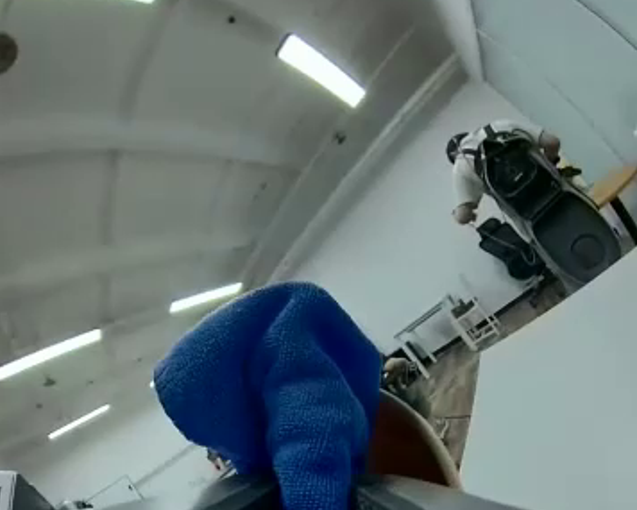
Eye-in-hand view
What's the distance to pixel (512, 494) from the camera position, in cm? 20.6
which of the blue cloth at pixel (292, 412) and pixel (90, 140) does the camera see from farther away pixel (90, 140)
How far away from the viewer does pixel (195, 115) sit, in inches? 105.2
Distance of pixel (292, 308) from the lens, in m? 0.097
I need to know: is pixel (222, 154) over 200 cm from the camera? Yep.
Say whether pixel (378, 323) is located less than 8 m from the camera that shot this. Yep.
